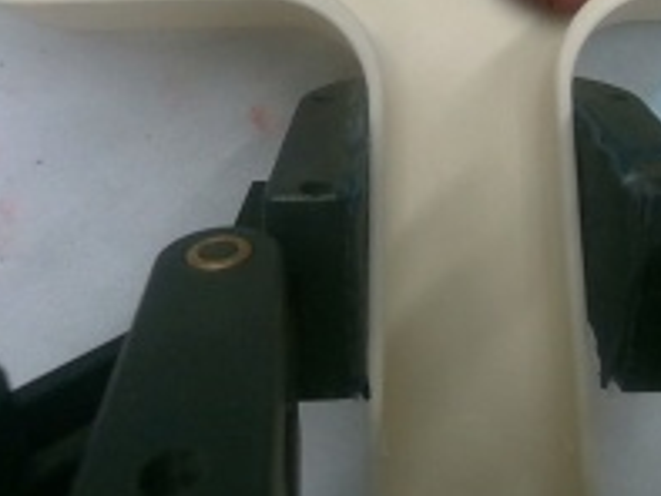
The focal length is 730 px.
[request] Say the depth of the point at (494,155). In cm, please.
[reply] roughly 9 cm
[request] distance camera the point at (367,95)
In cm, please.
[reply] roughly 8 cm
[request] From where this photo was taken, how far away is the point at (172,31)? In cm, please.
[reply] roughly 11 cm
[request] camera to the point at (300,28) distance pls
In cm, please.
[reply] roughly 10 cm
[request] So how much further back is the point at (642,5) than the point at (639,259), then? In cm, please.
[reply] roughly 2 cm
[request] Camera distance of the point at (62,98)? In cm, please.
[reply] roughly 12 cm
